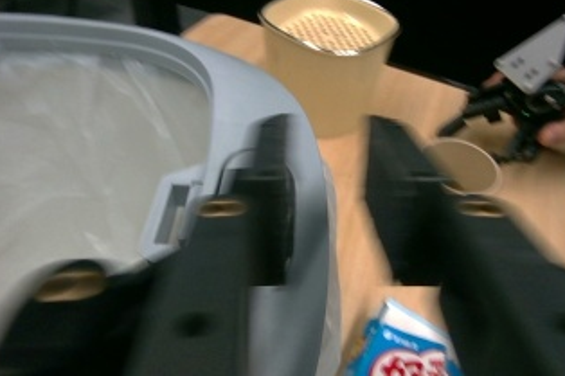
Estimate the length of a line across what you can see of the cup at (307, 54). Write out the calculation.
Physical size ≈ 14.1 cm
Edges: (265, 38), (377, 81)
Apparent size = √((377 − 265)² + (81 − 38)²) = 120 px
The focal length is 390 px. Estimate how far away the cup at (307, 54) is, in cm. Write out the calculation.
Distance = focal length × physical size ÷ apparent size = 390 × 14.1 ÷ 120 = 45.8 cm
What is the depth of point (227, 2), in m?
1.28
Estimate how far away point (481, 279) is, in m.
0.06
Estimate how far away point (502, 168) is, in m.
0.49
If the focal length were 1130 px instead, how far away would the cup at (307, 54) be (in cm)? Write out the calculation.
Distance = focal length × physical size ÷ apparent size = 1130 × 14.1 ÷ 120 = 132.8 cm
